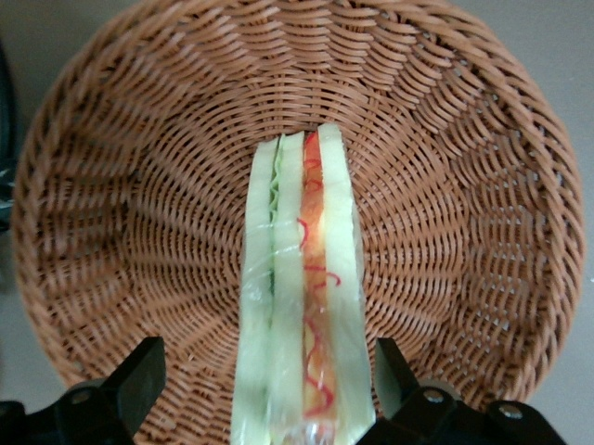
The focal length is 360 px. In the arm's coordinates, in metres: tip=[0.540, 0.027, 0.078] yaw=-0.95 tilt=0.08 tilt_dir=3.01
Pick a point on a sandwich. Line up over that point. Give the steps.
Sandwich: at (302, 307)
Going straight down, the gripper lands at: (272, 342)
Offset right in the image ≈ 0.014 m
Offset up in the image ≈ 0.025 m
Image right, in the arm's axes = (cos(yaw), sin(yaw)) = (cos(-0.95), sin(-0.95)) = (0.582, -0.813)
Image up, in the arm's axes = (-sin(yaw), cos(yaw)) = (0.813, 0.582)
Move = offset right · image right + offset up · image up = 0.014 · (0.582, -0.813) + 0.025 · (0.813, 0.582) = (0.028, 0.003) m
New position = tip + move = (0.540, 0.027) + (0.028, 0.003) = (0.568, 0.030) m
Distance to move = √(0.028² + 0.003²) = 0.028 m
Lined up before the move (within 0.02 m)? 0.028 ≥ 0.02, so no
